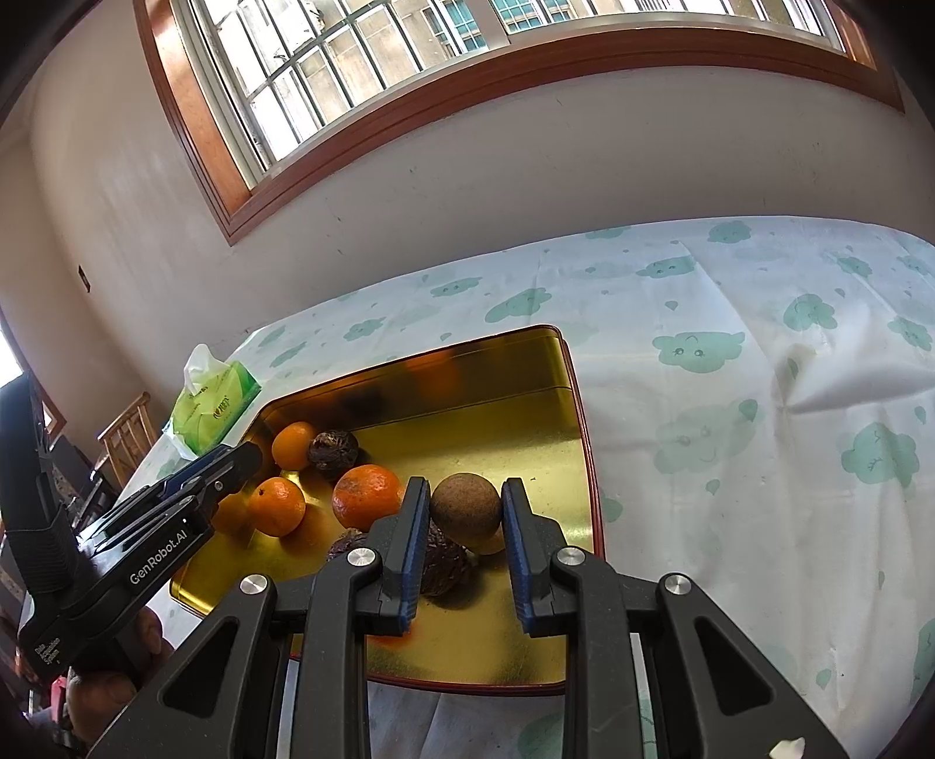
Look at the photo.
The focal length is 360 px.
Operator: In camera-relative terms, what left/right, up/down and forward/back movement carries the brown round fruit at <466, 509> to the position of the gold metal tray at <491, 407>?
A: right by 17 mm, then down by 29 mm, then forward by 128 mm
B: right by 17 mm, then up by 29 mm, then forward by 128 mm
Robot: B
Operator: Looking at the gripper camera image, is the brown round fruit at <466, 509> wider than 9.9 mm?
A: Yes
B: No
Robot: A
